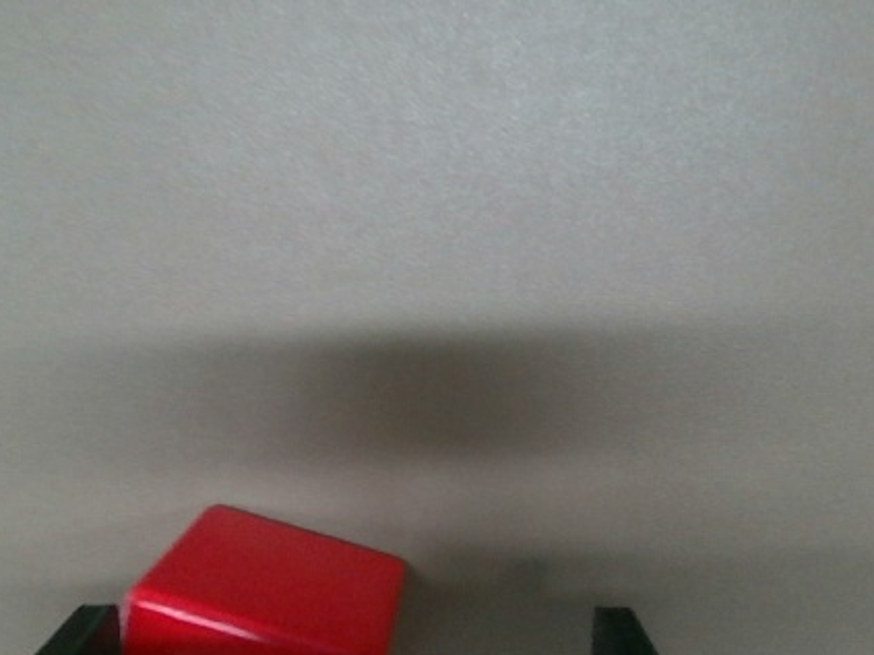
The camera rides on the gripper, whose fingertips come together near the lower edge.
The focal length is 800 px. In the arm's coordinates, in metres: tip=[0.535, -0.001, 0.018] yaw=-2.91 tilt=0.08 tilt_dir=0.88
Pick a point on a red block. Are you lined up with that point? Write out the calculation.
Red block: pixel (259, 629)
Going straight down, the gripper lands at: (359, 625)
Gap right in the picture ≈ -0.016 m
Gap up in the picture ≈ 0.009 m
Picture right, in the arm's axes = (cos(yaw), sin(yaw)) = (cos(-2.91), sin(-2.91)) = (-0.973, -0.230)
Picture up, in the arm's axes = (-sin(yaw), cos(yaw)) = (0.230, -0.973)
Move = gap right · picture right + gap up · picture up = -0.016 · (-0.973, -0.230) + 0.009 · (0.230, -0.973) = (0.018, -0.005) m
Goal = tip + move = (0.535, -0.001) + (0.018, -0.005) = (0.553, -0.006) m
Length of the move = √(0.018² + (-0.005)²) = 0.019 m
Lined up (within 0.02 m)? 0.019 < 0.02, so yes
